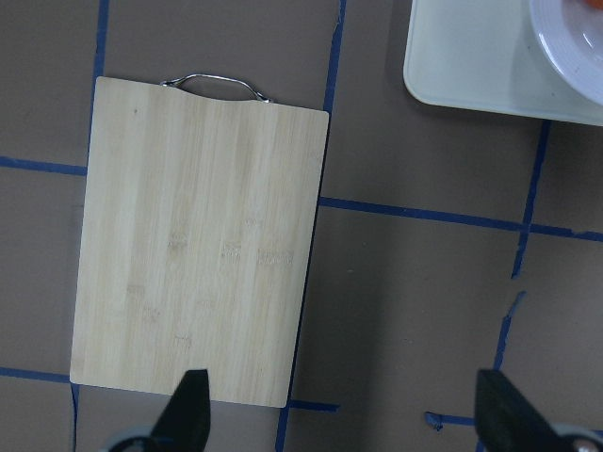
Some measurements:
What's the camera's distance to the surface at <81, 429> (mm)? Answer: 505 mm
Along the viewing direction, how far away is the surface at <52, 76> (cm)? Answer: 45.3 cm
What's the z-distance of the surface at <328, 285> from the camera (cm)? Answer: 49.3 cm
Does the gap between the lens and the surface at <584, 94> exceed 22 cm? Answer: yes
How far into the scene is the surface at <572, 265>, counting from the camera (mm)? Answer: 496 mm
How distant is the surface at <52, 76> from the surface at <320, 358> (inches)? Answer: 16.6 in
